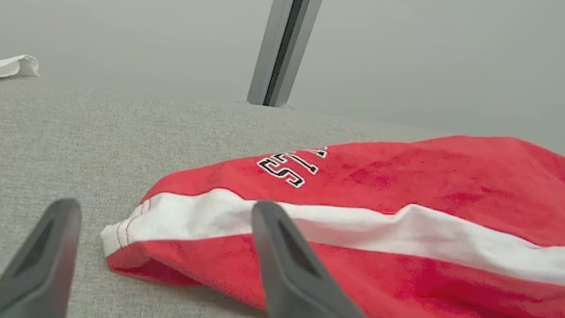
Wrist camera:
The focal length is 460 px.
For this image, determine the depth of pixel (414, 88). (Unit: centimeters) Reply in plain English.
The camera is separated from pixel (414, 88) by 82.5cm.

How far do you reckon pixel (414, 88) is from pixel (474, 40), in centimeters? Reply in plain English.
The direct distance between pixel (414, 88) and pixel (474, 40) works out to 11.1cm.

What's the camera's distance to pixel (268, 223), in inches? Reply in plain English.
The depth of pixel (268, 223) is 3.8in.

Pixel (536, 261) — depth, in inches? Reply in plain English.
Looking through the camera, pixel (536, 261) is about 9.6in away.

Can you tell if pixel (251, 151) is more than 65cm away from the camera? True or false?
false

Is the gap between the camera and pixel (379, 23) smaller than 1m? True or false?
true

